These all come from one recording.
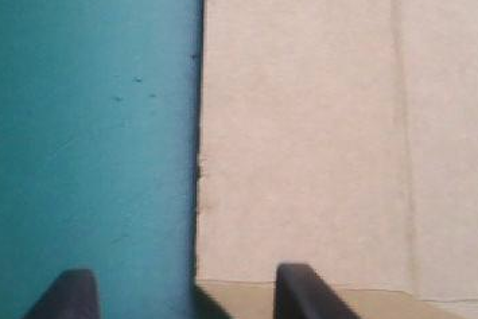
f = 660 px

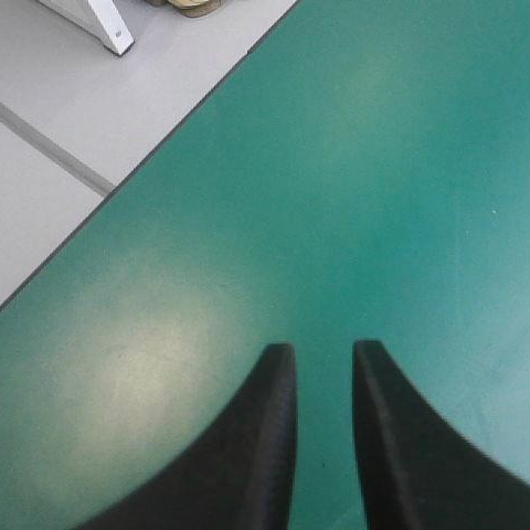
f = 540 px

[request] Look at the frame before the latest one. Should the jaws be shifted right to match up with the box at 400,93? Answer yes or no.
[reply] yes
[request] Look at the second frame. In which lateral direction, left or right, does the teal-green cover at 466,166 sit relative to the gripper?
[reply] right
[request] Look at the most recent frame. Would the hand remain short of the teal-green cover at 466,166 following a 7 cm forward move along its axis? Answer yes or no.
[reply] yes
